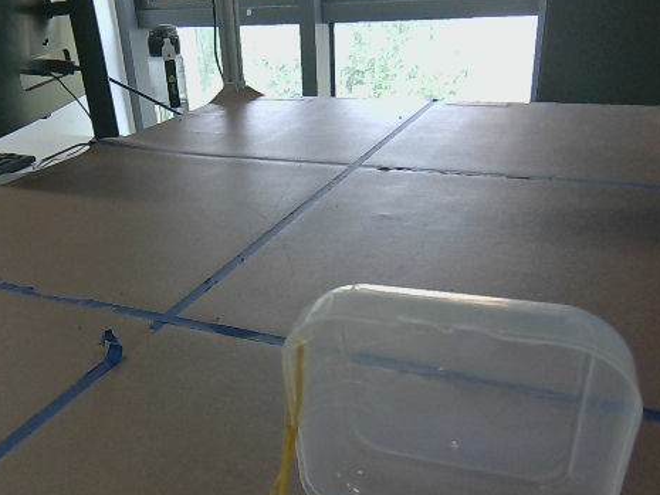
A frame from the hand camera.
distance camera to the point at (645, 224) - 24.1 inches
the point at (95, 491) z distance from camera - 12.3 inches
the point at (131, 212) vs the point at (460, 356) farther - the point at (131, 212)
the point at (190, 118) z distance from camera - 44.5 inches
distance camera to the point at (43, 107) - 40.3 inches
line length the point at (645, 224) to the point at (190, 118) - 29.9 inches
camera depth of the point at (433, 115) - 41.6 inches
